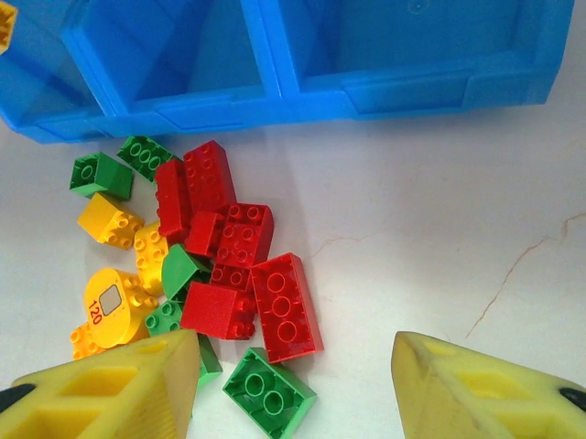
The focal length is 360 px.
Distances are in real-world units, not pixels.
Euclidean the spot at pixel (472, 69)–the spot at pixel (230, 227): 0.181 m
measured depth of the bench at pixel (412, 230): 0.234 m
camera distance the spot at pixel (119, 101) minus the spot at pixel (506, 178): 0.064 m
camera range to the red brick at pixel (286, 306): 0.232 m
lens-to-spot at pixel (38, 347) distance: 0.328 m
range to the spot at pixel (472, 69): 0.195 m
viewer distance to the spot at pixel (230, 227): 0.261 m
the spot at pixel (450, 292) range from camera: 0.214 m
